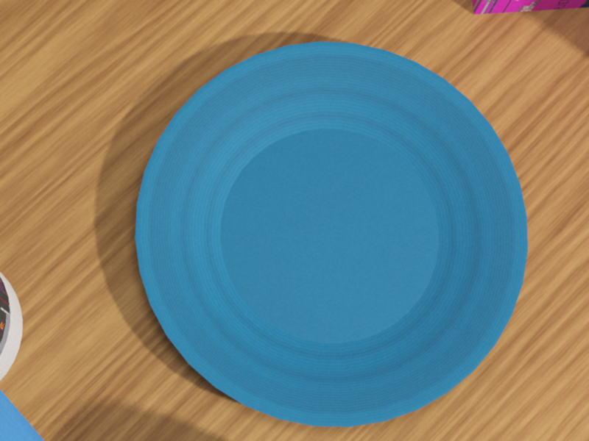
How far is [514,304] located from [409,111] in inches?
5.00

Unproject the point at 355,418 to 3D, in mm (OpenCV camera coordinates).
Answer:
(33, 107, 617)

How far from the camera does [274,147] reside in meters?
0.665

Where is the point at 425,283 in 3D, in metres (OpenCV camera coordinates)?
(0.075, 0.036, 0.654)

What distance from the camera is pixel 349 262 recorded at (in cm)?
65.4

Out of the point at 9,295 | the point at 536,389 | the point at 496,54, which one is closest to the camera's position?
the point at 9,295

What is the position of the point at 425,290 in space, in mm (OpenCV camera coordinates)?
(74, 40, 653)

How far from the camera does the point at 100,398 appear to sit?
0.631 metres

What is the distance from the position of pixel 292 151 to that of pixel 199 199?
0.203 feet

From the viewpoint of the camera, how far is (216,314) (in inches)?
25.02

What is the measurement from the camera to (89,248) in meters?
0.649

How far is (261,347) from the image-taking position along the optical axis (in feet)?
2.082

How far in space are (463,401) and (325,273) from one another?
4.17 inches

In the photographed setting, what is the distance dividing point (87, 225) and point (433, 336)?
0.672 feet

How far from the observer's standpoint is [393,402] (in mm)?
622

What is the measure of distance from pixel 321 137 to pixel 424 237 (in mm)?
83

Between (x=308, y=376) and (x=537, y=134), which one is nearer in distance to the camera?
(x=308, y=376)

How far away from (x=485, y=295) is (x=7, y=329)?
0.855ft

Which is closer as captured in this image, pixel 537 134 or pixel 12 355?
pixel 12 355

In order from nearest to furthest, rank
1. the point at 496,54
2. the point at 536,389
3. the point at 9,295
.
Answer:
the point at 9,295 → the point at 536,389 → the point at 496,54

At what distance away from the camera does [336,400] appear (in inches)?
24.53

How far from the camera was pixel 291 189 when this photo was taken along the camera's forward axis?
661mm

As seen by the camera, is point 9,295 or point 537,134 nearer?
point 9,295
